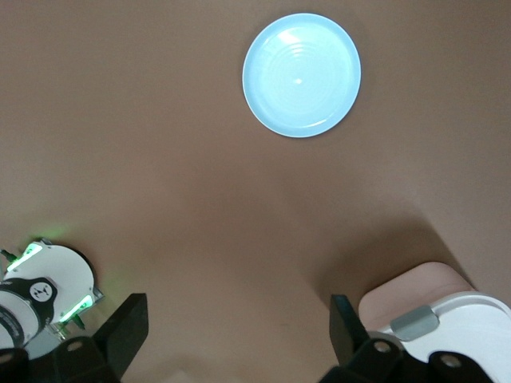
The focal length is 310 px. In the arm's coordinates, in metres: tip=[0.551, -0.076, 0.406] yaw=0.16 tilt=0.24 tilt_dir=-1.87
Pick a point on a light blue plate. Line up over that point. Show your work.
Light blue plate: pixel (302, 63)
Spot straight below the gripper: (277, 159)
Offset right in the image ≈ 0.040 m
Offset up in the image ≈ 0.160 m
Image right, in the arm's axes = (cos(yaw), sin(yaw)) = (cos(0.16), sin(0.16)) = (0.987, 0.159)
Image up, in the arm's axes = (-sin(yaw), cos(yaw)) = (-0.159, 0.987)
Move = offset right × image right + offset up × image up = 0.040 × (0.987, 0.159) + 0.160 × (-0.159, 0.987) = (0.014, 0.164) m
New position = tip + move = (0.551, -0.076) + (0.014, 0.164) = (0.565, 0.088) m
Length of the move = √(0.014² + 0.164²) = 0.165 m
Lined up before the move (within 0.02 m)? 0.165 ≥ 0.02, so no
